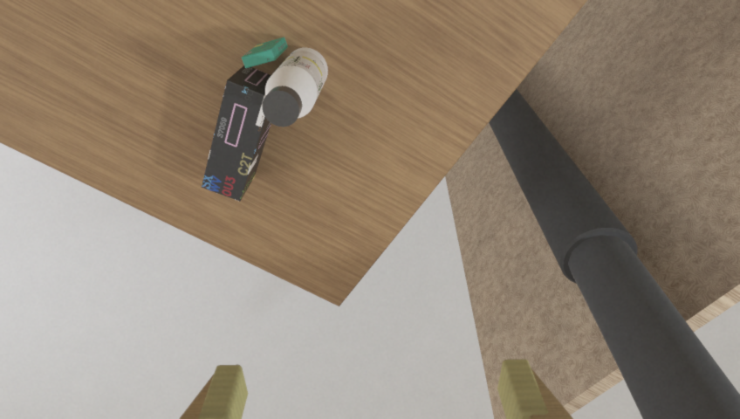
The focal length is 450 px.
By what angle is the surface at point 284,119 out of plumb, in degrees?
Approximately 90 deg

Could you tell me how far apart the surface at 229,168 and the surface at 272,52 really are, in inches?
Approximately 5.1in

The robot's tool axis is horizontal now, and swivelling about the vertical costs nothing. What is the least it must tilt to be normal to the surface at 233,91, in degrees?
Approximately 90 deg

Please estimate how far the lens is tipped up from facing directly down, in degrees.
Approximately 32 deg

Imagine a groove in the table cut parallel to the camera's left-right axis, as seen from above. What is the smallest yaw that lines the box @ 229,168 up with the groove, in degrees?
Approximately 68 deg

